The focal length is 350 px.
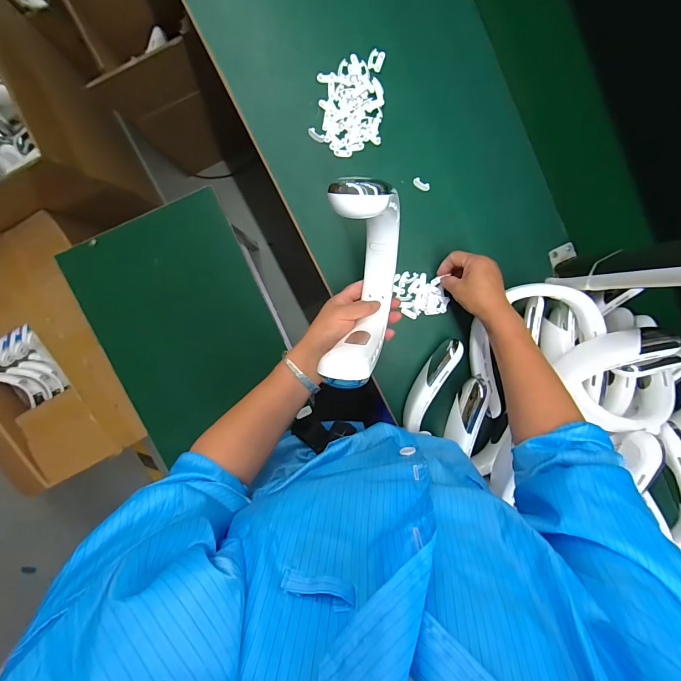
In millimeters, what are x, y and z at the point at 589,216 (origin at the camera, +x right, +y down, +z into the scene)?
(486, -242, 688)

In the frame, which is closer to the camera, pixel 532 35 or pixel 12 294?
pixel 532 35

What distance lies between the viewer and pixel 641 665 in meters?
0.180

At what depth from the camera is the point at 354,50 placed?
536 millimetres

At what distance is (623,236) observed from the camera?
63.9cm

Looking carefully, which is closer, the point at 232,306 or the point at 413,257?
the point at 413,257

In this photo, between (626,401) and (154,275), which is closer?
(626,401)

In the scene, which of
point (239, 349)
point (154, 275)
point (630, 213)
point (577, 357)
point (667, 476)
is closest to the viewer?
point (577, 357)

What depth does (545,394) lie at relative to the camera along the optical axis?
406mm

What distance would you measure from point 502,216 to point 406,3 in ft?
1.145

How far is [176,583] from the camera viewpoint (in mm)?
175

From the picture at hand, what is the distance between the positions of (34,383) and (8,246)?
0.356 metres

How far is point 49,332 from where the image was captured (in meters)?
0.899

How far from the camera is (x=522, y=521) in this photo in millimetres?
280

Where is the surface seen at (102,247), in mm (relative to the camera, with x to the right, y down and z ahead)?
(-536, -209, 796)

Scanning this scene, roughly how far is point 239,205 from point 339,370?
4.064 ft

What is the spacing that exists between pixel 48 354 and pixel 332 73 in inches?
37.73

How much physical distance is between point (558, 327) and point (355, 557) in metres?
0.477

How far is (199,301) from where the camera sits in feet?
2.767

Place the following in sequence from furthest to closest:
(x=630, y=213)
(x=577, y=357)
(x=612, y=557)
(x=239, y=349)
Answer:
(x=239, y=349)
(x=630, y=213)
(x=577, y=357)
(x=612, y=557)

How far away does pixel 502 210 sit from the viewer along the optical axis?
53.8 centimetres

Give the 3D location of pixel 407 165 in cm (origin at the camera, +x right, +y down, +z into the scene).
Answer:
(10.6, -27.6, 55.6)

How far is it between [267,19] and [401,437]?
0.650 meters
